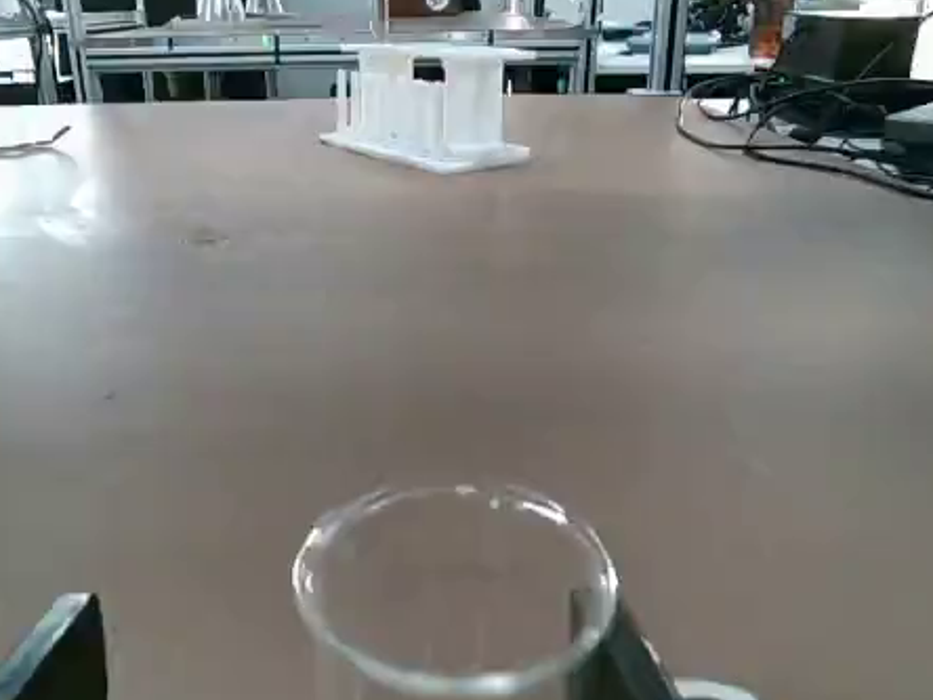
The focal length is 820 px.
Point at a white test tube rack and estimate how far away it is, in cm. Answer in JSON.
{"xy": [427, 125], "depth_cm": 70.6}
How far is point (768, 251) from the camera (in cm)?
47.4
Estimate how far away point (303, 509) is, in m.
0.238
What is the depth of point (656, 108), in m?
1.082
